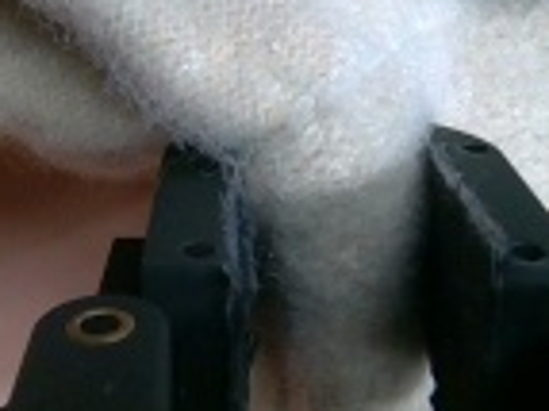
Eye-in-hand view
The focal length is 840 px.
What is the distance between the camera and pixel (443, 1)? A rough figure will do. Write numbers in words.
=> Four inches
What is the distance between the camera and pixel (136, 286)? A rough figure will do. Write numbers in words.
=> Three inches
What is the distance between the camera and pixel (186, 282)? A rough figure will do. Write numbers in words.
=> Three inches
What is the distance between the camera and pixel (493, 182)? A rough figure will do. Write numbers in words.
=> Three inches
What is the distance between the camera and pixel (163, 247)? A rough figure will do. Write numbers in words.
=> Three inches
